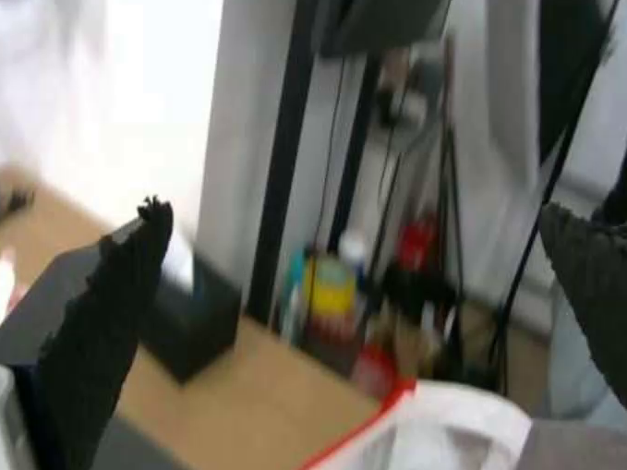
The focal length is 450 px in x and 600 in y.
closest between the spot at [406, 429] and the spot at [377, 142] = spot at [406, 429]
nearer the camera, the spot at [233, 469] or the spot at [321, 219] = spot at [233, 469]
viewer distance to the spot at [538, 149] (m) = 1.60
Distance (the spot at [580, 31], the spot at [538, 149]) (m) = 0.32
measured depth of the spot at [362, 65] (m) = 1.29
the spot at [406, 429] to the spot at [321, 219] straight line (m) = 1.03
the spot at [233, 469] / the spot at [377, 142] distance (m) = 1.35
